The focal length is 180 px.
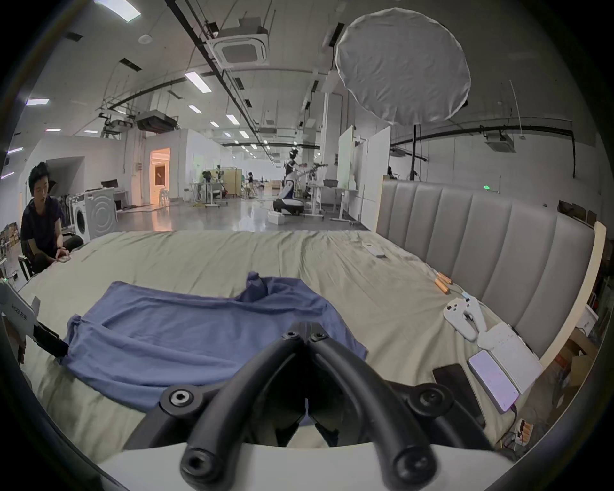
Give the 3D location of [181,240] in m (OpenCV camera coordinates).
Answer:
(-0.625, -0.026, 0.767)

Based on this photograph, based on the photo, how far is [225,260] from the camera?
614 mm

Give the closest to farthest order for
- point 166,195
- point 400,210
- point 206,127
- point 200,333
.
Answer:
point 200,333 < point 400,210 < point 166,195 < point 206,127

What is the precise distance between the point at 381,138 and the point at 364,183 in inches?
39.11

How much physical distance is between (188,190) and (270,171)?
3.261 meters

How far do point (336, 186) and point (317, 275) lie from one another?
3.484 meters

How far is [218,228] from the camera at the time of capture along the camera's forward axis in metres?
3.021

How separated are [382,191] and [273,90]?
7.070 metres

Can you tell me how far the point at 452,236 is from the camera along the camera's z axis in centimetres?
53.5

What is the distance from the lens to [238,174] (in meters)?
6.249

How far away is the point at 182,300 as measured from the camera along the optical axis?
36.3 cm

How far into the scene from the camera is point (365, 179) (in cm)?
324.2

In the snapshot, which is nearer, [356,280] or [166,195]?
[356,280]

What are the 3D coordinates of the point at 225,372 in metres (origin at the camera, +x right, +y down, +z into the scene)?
(-0.131, 0.204, 0.227)

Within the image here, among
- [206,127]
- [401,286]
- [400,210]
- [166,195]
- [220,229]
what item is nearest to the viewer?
[401,286]

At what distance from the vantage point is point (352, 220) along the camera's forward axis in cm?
394.1

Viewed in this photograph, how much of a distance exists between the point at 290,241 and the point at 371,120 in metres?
7.292

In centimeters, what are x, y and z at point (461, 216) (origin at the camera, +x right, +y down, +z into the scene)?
(55.0, -10.3, 49.0)

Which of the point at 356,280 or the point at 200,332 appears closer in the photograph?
the point at 200,332

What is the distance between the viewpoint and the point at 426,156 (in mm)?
6355

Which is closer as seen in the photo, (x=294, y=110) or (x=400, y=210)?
(x=400, y=210)

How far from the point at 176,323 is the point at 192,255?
0.389 metres

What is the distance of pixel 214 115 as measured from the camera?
5.528 metres
